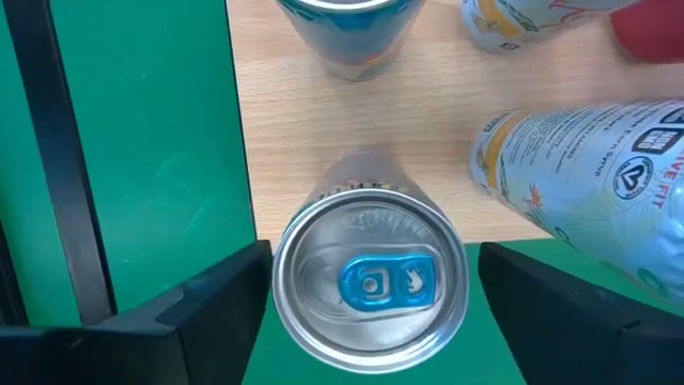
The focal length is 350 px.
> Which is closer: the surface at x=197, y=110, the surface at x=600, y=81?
the surface at x=600, y=81
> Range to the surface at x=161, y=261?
about 0.290 meters
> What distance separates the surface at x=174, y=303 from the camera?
about 0.064 meters
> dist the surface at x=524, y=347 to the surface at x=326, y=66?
about 0.179 meters
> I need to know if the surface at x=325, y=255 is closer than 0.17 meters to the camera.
yes
